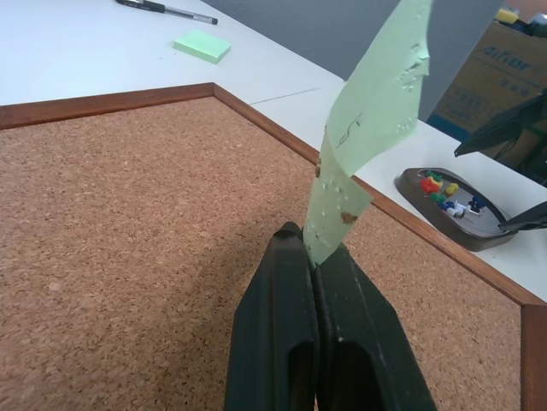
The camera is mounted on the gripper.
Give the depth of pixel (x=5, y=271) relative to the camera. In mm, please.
111 mm
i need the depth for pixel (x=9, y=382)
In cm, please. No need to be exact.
9 cm
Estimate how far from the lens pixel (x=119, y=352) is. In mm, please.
104 mm
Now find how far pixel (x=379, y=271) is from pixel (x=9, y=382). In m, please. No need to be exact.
0.16 m
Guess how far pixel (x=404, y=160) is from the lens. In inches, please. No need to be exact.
14 in
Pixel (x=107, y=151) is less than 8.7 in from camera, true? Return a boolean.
true
